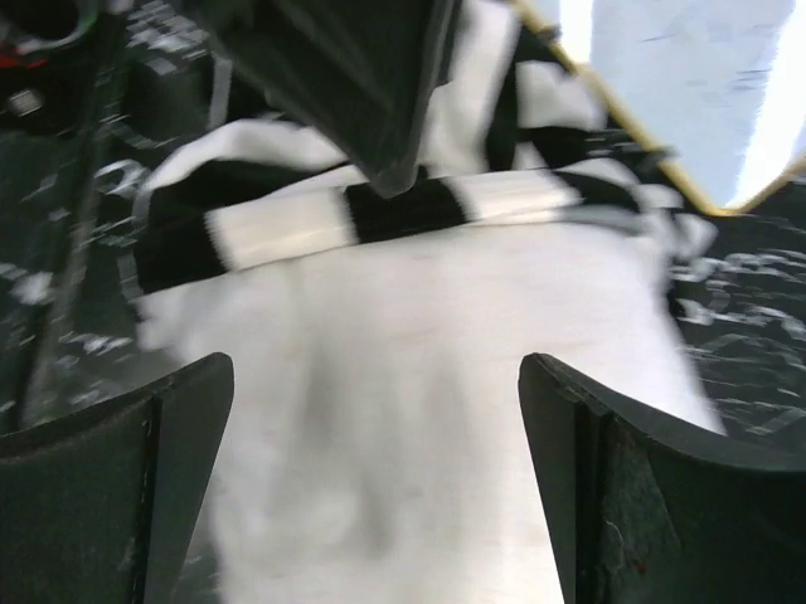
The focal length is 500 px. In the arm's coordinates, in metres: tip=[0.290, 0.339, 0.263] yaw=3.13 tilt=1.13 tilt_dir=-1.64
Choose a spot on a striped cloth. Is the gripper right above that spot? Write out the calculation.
Striped cloth: at (522, 137)
Spot straight below the gripper: (358, 385)
Offset right in the image ≈ 0.140 m
Offset up in the image ≈ 0.217 m
Image right, in the arm's axes = (cos(yaw), sin(yaw)) = (cos(3.13), sin(3.13)) = (-1.000, 0.012)
Image up, in the arm's axes = (-sin(yaw), cos(yaw)) = (-0.012, -1.000)
Move = offset right × image right + offset up × image up = 0.140 × (-1.000, 0.012) + 0.217 × (-0.012, -1.000) = (-0.143, -0.215) m
Target = tip + move = (0.290, 0.339) + (-0.143, -0.215) = (0.147, 0.124) m
Length of the move = √((-0.143)² + (-0.215)²) = 0.258 m
Lined up (within 0.02 m)? 0.258 ≥ 0.02, so no
